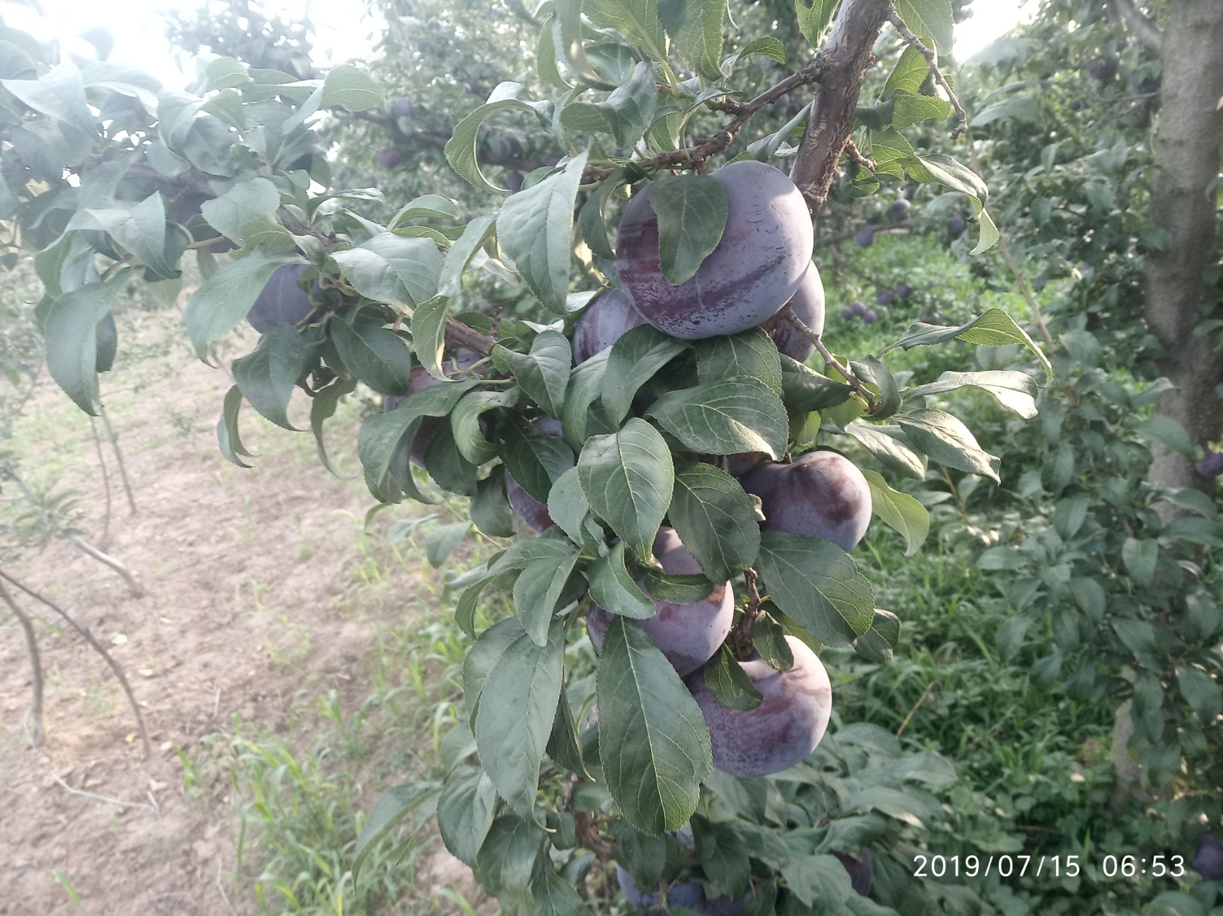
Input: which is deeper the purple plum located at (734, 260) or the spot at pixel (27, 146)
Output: I'd go with the spot at pixel (27, 146).
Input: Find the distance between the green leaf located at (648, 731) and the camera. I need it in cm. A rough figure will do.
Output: Depth: 30 cm.
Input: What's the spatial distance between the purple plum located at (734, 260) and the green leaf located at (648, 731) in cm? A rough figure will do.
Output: Somewhere around 16 cm.
